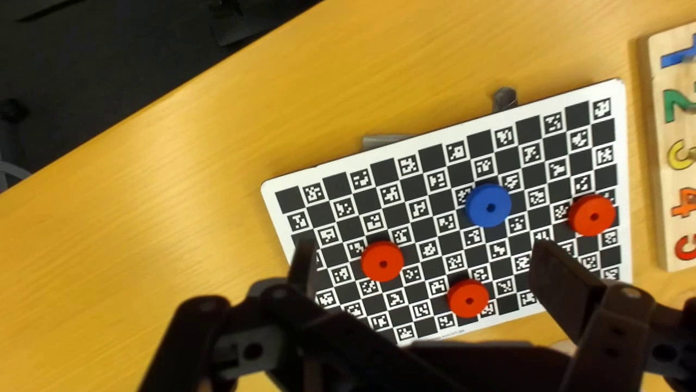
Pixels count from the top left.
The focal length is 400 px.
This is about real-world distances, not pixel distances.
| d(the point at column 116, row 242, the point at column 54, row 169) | 77mm |
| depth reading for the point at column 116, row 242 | 350mm |
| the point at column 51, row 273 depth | 357mm |
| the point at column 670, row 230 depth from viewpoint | 359mm |
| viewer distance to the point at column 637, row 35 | 317mm |
